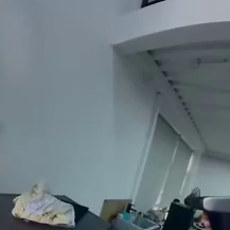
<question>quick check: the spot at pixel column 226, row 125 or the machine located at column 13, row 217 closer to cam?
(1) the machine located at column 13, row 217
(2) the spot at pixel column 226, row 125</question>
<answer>(1)</answer>
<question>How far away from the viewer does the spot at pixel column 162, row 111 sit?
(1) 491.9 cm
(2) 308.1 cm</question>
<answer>(2)</answer>
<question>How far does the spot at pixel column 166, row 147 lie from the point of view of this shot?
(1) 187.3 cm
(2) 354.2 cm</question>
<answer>(2)</answer>
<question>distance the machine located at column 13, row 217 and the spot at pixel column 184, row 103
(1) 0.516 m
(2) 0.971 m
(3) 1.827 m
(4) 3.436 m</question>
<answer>(4)</answer>
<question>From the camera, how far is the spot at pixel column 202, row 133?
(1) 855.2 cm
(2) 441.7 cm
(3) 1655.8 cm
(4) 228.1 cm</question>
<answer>(2)</answer>
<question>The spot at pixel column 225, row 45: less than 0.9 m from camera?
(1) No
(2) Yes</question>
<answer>(1)</answer>
